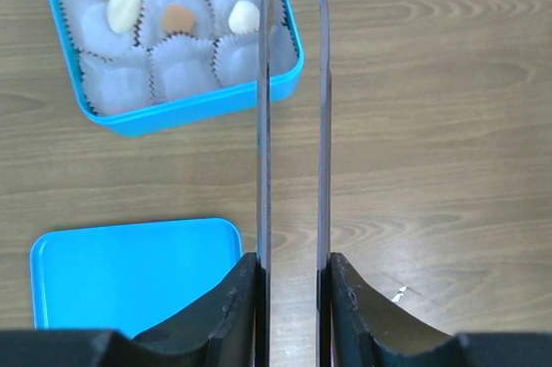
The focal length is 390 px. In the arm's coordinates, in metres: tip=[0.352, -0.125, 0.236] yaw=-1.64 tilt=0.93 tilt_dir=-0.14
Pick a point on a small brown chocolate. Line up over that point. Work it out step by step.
Small brown chocolate: at (178, 20)
Where the gripper would land: (276, 242)
Offset right in the image ≈ -0.087 m
Offset up in the image ≈ 0.197 m
Image right, in the arm's axes = (cos(yaw), sin(yaw)) = (cos(-1.64), sin(-1.64)) = (-0.069, -0.998)
Image up, in the arm's axes = (-sin(yaw), cos(yaw)) = (0.998, -0.069)
Move = offset right × image right + offset up × image up = -0.087 × (-0.069, -0.998) + 0.197 × (0.998, -0.069) = (0.203, 0.073) m
New position = tip + move = (0.352, -0.125) + (0.203, 0.073) = (0.555, -0.052) m
Distance to move = √(0.203² + 0.073²) = 0.216 m
Already lined up (within 0.02 m)? 0.216 ≥ 0.02, so no
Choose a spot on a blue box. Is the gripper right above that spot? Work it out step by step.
Blue box: at (236, 98)
Where the gripper would land: (276, 242)
Offset right in the image ≈ -0.035 m
Offset up in the image ≈ 0.125 m
Image right, in the arm's axes = (cos(yaw), sin(yaw)) = (cos(-1.64), sin(-1.64)) = (-0.069, -0.998)
Image up, in the arm's axes = (-sin(yaw), cos(yaw)) = (0.998, -0.069)
Move = offset right × image right + offset up × image up = -0.035 × (-0.069, -0.998) + 0.125 × (0.998, -0.069) = (0.127, 0.026) m
New position = tip + move = (0.352, -0.125) + (0.127, 0.026) = (0.479, -0.099) m
Distance to move = √(0.127² + 0.026²) = 0.130 m
Lined up (within 0.02 m)? 0.130 ≥ 0.02, so no
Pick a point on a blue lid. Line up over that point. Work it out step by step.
Blue lid: at (120, 276)
Where the gripper would land: (276, 242)
Offset right in the image ≈ -0.143 m
Offset up in the image ≈ -0.031 m
Image right, in the arm's axes = (cos(yaw), sin(yaw)) = (cos(-1.64), sin(-1.64)) = (-0.069, -0.998)
Image up, in the arm's axes = (-sin(yaw), cos(yaw)) = (0.998, -0.069)
Move = offset right × image right + offset up × image up = -0.143 × (-0.069, -0.998) + (-0.031) × (0.998, -0.069) = (-0.021, 0.145) m
New position = tip + move = (0.352, -0.125) + (-0.021, 0.145) = (0.331, 0.020) m
Distance to move = √((-0.021)² + 0.145²) = 0.147 m
Already lined up (within 0.02 m)? 0.147 ≥ 0.02, so no
